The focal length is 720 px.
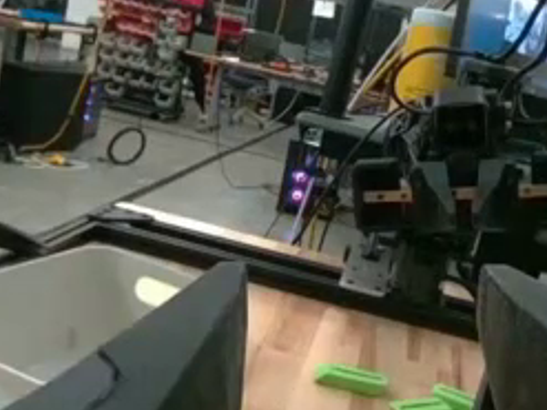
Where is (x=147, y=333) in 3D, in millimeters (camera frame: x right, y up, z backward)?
(-14, -14, -82)

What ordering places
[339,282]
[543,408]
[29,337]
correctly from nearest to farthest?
[543,408] → [29,337] → [339,282]

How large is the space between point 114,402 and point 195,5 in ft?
16.33

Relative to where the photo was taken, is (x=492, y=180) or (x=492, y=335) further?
(x=492, y=180)

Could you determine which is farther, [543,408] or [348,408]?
[348,408]

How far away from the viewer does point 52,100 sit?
412.6 centimetres

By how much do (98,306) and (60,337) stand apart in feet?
0.12

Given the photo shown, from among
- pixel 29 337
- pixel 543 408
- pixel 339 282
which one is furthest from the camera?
pixel 339 282

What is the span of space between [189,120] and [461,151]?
4.58 meters

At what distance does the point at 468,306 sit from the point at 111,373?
0.76 m

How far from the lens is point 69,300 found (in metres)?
0.54

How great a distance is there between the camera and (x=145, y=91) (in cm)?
485.2

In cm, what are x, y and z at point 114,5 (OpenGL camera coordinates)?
(-106.1, 133.3, -474.6)

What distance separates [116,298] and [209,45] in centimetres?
446.5

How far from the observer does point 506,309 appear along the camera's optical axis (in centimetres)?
9.3

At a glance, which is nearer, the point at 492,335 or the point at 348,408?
the point at 492,335

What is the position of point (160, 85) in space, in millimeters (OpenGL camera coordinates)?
(-759, 812, -4832)

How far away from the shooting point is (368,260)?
32.67 inches

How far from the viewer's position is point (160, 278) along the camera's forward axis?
555mm

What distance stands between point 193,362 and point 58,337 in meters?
0.48

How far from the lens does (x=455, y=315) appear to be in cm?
76.6

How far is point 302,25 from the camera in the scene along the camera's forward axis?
4.82 m

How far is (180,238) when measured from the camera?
33.91 inches
